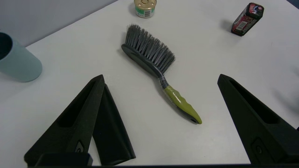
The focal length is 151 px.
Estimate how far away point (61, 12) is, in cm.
40.0
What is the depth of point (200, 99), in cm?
37.9
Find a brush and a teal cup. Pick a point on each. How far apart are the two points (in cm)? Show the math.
Brush: at (151, 58), depth ≈ 37.6 cm
Teal cup: at (18, 63), depth ≈ 31.5 cm
Offset across the image ≈ 28.1 cm
Depth offset = 37.6 - 31.5 = 6.1 cm
Straight-line distance = sqrt(offset across the image^2 + depth offset^2) = sqrt(28.1^2 + 6.1^2) = 28.8 cm
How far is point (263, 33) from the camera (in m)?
0.464
